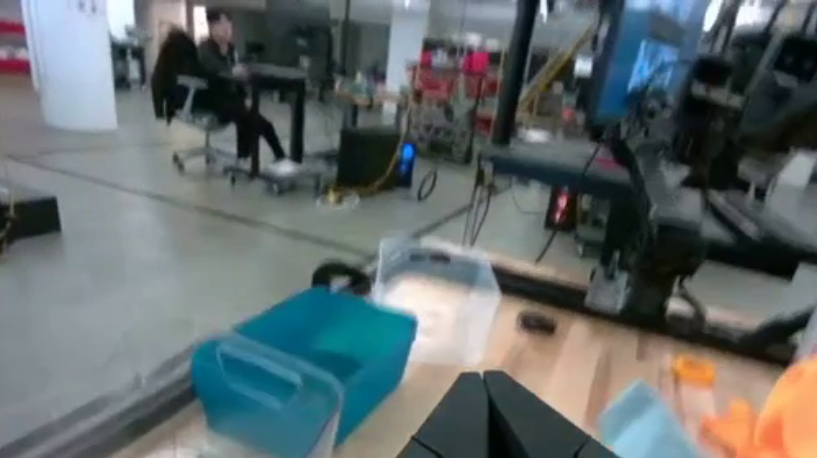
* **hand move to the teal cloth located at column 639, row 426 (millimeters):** 136 right / 160 down / 232 forward
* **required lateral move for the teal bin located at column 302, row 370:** left
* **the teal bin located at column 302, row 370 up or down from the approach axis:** down
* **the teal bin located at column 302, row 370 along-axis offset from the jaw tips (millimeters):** 208
